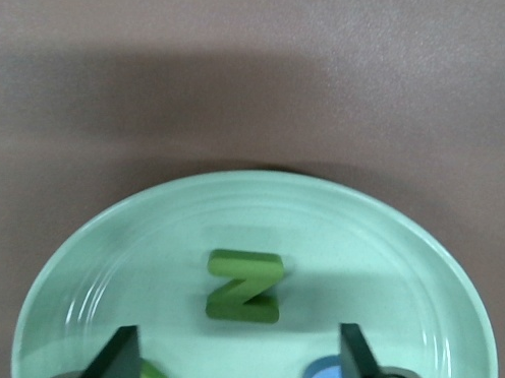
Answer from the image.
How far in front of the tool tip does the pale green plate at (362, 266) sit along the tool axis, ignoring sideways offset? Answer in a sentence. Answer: For the fingertips to be even with the pale green plate at (362, 266), the arm must advance 0.2in.
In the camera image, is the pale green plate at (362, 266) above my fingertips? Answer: Yes.
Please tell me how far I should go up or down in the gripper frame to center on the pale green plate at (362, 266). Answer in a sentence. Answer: The up/down offset of the pale green plate at (362, 266) from the tool axis, in the gripper's own frame, is 1.1in up.
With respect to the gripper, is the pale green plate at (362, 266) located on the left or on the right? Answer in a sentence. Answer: Measured against the claw, the pale green plate at (362, 266) lies right.
